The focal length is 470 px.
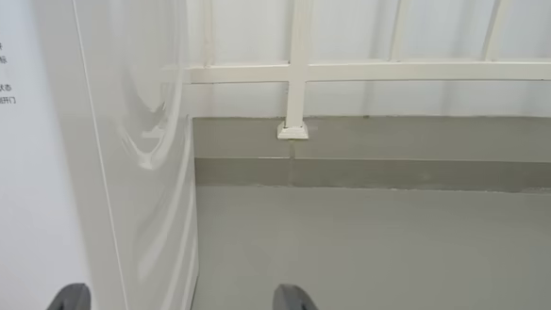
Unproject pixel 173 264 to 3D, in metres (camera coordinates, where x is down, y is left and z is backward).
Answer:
(0.139, 0.130, -0.580)

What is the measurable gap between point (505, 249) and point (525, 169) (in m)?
0.26

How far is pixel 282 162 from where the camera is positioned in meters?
1.18

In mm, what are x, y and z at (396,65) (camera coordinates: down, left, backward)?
(-200, -272, -1250)

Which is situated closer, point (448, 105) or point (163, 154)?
point (163, 154)

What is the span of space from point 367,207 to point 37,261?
0.92m

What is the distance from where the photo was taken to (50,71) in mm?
241

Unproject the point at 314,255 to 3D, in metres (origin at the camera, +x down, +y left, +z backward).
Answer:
(0.200, -0.078, -0.943)

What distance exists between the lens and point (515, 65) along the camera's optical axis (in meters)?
1.25

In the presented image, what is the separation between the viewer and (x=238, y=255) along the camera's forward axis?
926 millimetres

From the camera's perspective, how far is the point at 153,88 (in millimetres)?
473

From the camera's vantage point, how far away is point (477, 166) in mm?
1186

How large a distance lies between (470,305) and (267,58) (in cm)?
78.0

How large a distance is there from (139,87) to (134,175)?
0.260 ft

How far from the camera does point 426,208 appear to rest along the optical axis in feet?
3.71

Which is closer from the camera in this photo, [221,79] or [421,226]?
[421,226]

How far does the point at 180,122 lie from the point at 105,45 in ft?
1.03

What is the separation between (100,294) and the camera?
0.996ft

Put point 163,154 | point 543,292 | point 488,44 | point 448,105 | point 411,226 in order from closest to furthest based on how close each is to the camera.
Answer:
point 163,154
point 543,292
point 411,226
point 488,44
point 448,105

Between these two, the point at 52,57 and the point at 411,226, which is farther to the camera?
the point at 411,226

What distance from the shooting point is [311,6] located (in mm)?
1160

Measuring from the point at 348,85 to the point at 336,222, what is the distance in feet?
1.55

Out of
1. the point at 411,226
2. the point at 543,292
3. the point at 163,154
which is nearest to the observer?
the point at 163,154
